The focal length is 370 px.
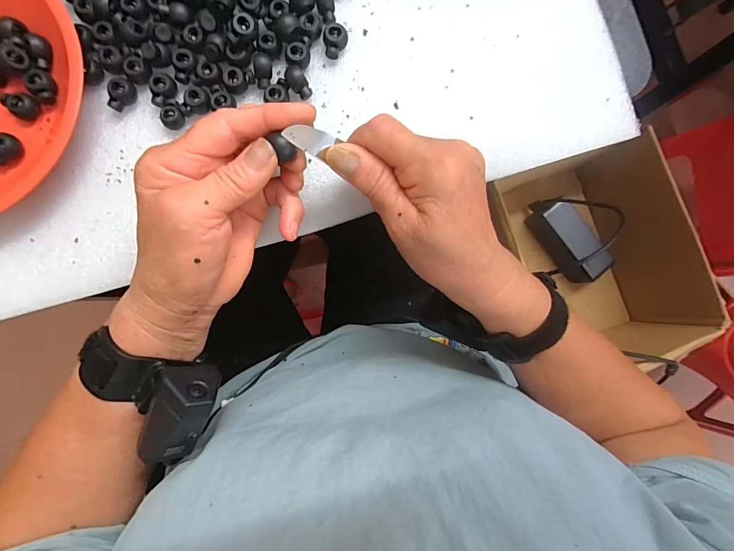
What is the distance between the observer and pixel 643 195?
50.1 cm

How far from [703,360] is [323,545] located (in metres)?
0.803

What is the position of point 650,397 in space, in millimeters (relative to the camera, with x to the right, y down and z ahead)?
(216, 93, 279)

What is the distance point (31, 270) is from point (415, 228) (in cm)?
27.0

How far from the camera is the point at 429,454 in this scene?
0.726 feet

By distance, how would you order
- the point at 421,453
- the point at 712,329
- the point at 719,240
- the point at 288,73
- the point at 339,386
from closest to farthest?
the point at 421,453 → the point at 288,73 → the point at 339,386 → the point at 712,329 → the point at 719,240

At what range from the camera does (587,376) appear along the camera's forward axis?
27.1 centimetres

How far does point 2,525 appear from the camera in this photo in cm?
22.8

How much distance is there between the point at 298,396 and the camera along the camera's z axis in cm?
29.3

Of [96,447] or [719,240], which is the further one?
[719,240]

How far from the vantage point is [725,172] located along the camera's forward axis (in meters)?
0.899

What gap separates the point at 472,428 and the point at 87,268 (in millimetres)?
287

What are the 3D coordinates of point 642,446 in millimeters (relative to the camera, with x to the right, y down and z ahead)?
(199, 124, 266)

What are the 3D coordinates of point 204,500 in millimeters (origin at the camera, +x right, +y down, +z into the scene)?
(-90, 124, 203)

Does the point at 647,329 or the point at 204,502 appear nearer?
the point at 204,502

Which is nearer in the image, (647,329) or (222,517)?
(222,517)

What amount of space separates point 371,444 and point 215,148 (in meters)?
0.198

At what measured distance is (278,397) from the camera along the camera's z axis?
0.968ft

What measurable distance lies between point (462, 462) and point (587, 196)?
55.5 cm

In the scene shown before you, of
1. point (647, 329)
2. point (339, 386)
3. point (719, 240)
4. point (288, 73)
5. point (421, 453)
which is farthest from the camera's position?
point (719, 240)

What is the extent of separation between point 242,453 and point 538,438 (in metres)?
0.186

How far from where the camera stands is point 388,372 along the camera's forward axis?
313mm

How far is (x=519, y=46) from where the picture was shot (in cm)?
27.2
